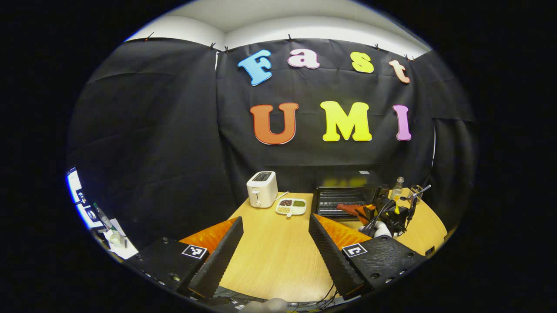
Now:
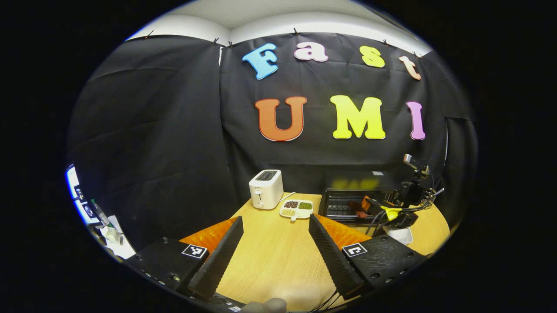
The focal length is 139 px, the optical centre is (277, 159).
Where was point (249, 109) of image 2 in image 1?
[245, 114]
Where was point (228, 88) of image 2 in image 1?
[224, 93]
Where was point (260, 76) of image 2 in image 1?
[254, 83]
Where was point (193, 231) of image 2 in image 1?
[193, 231]
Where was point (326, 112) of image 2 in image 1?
[316, 117]
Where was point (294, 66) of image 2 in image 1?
[287, 73]
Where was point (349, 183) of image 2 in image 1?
[338, 181]
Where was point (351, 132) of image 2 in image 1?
[340, 135]
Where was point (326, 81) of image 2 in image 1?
[317, 87]
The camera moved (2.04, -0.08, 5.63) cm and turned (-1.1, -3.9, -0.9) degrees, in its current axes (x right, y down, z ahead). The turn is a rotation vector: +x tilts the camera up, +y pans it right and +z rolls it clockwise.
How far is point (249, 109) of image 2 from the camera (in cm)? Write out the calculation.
Match in image 1: (245, 114)
Lens distortion: too large to triangulate
Depth by eye ≈ 78.5 cm
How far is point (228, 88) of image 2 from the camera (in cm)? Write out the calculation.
Match in image 1: (224, 93)
Lens distortion: too large to triangulate
Depth by eye ≈ 73.9 cm
